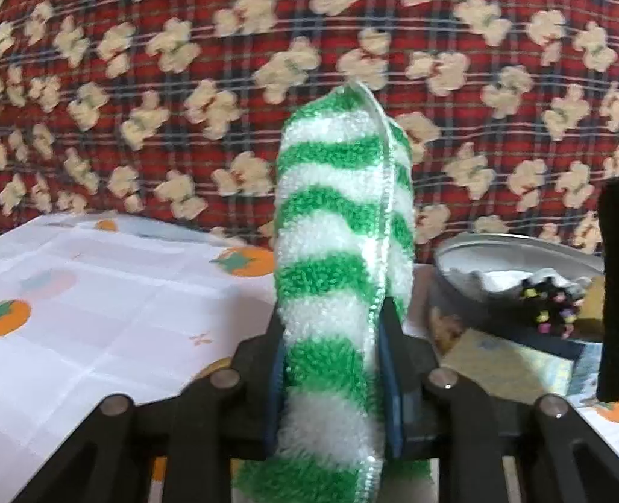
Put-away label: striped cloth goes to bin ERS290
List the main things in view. Striped fuzzy cloth, black gripper, tablecloth, round metal tin, patterned fabric
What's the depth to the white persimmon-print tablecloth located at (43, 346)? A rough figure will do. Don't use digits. twenty-seven centimetres
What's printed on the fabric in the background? Cream teddy bears on plaid
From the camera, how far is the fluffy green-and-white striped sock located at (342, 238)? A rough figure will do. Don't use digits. twelve centimetres
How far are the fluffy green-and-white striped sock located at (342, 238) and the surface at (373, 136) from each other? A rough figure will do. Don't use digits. five centimetres
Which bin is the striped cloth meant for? The striped cloth should go in bin ERS290.
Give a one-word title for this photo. Gripping
